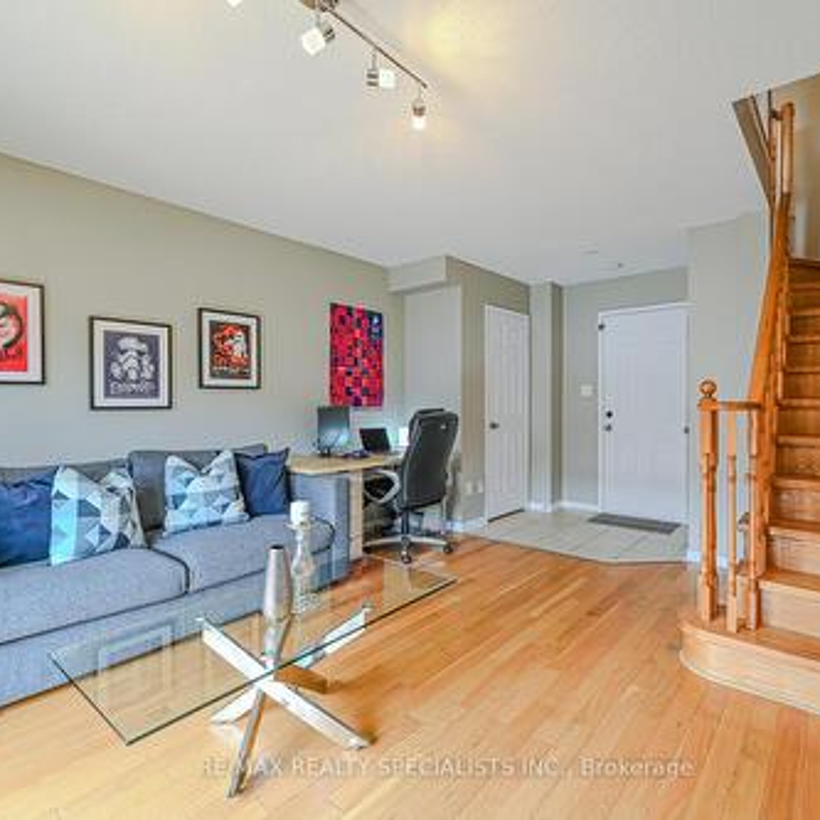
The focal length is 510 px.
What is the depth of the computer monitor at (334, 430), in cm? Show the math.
Edge pixels: (333, 404), (333, 454)
Physical size ≈ 37.1 cm
Apparent size = 454 - 404 = 50 px
Distance from the camera = focal length × physical size / apparent size = 510 × 37.1 / 50 = 378.4 cm
